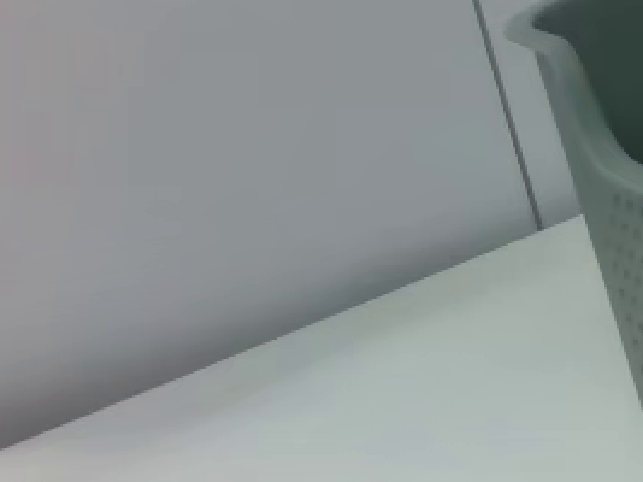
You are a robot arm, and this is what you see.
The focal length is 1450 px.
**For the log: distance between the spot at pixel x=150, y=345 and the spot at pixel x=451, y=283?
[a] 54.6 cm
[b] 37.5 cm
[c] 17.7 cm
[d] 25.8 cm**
c

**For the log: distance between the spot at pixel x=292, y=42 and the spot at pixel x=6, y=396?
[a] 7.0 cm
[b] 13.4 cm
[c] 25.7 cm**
c

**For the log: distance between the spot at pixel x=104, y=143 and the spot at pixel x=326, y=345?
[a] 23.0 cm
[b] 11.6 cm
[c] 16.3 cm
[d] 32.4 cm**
c

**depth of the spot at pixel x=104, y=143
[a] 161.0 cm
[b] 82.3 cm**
b

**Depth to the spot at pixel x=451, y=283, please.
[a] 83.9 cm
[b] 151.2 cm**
a

